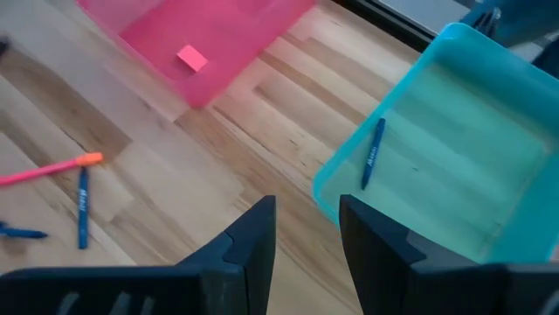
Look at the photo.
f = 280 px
1. If this photo were flipped horizontally, would the orange eraser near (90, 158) appear on the right or left side of the gripper?
Right.
2. To approach the orange eraser, should a gripper at the image's centre head right or left in the picture?
Left.
